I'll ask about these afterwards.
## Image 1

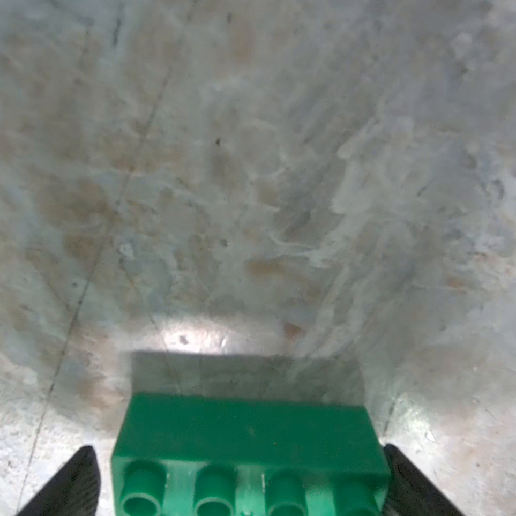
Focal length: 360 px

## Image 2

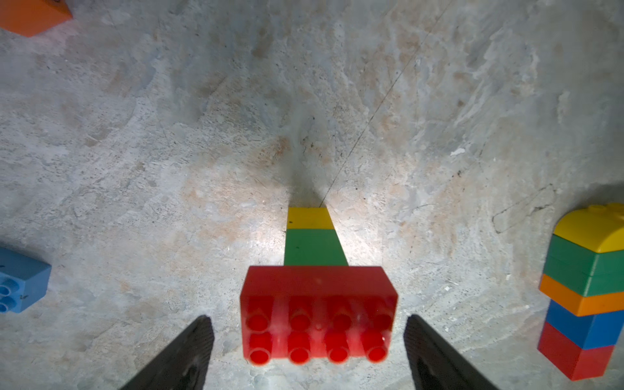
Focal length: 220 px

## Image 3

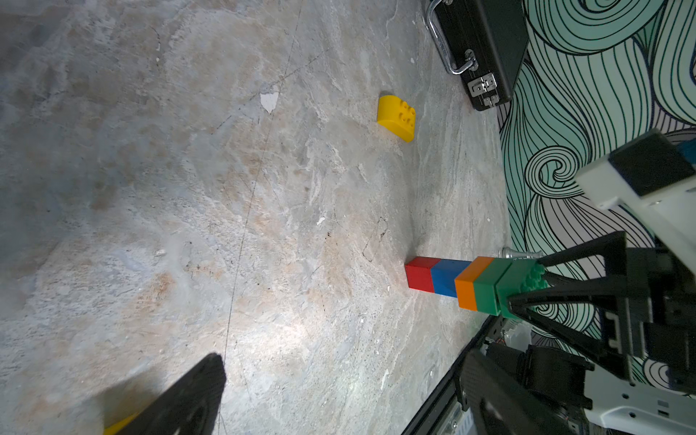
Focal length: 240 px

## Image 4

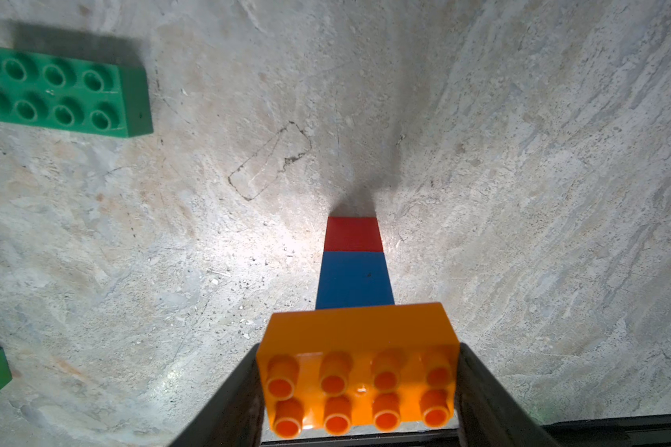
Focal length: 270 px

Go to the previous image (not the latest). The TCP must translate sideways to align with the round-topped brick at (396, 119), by 0.065 metres to the right.
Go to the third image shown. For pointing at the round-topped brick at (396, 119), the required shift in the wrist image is up.
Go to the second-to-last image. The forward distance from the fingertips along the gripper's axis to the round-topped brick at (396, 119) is 0.261 metres.
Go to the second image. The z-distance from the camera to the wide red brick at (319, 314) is 0.087 metres.
